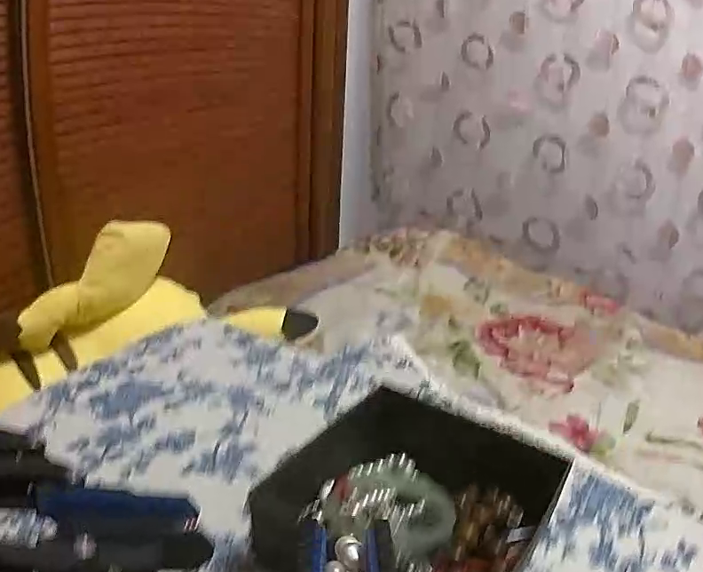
Of the spot at pixel (608, 546) and the spot at pixel (555, 147), the more distant from the viewpoint is the spot at pixel (555, 147).
Relative to the camera, the spot at pixel (654, 246) sits at a depth of 1.82 m.
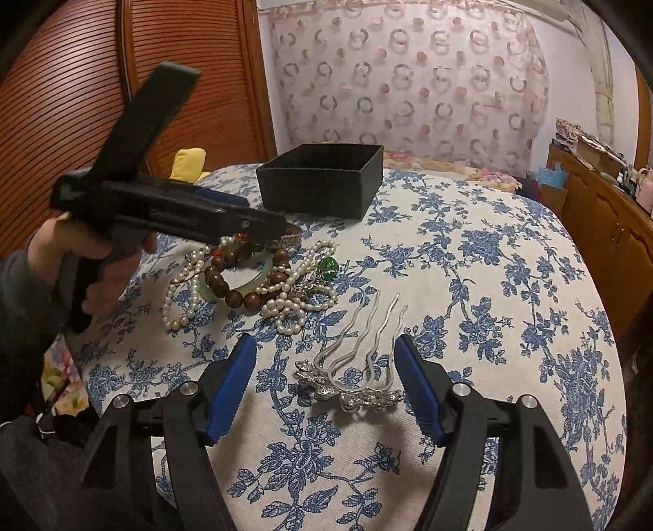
Of the spot at pixel (407, 262) and the spot at pixel (408, 431), the more distant from the viewpoint is the spot at pixel (407, 262).
Relative to the camera, the spot at pixel (265, 168) sits at a depth of 0.29 m.
